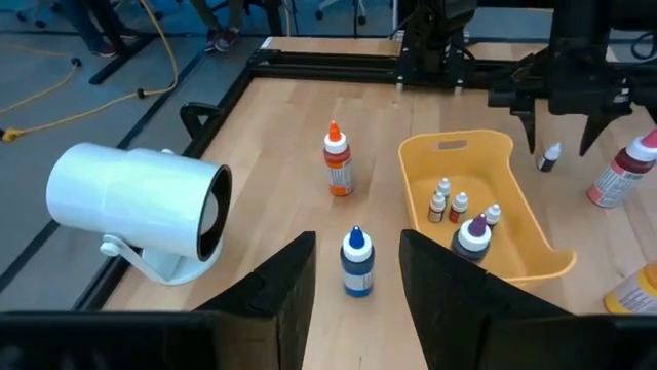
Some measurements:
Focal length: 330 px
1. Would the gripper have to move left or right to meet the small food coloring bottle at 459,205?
Right
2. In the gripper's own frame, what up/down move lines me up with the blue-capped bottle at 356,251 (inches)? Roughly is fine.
Down by 4 in
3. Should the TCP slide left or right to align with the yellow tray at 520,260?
Right
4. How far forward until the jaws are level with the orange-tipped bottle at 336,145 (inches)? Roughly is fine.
12 in
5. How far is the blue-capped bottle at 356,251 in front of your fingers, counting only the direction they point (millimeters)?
178 mm
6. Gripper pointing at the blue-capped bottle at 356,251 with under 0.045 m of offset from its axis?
No
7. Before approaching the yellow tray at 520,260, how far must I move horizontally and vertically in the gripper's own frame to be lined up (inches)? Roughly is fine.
Right by 8 in, then down by 6 in
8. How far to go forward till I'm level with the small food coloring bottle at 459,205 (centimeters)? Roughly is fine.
28 cm
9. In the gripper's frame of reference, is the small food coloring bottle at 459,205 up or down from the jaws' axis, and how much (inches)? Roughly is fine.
Down by 4 in
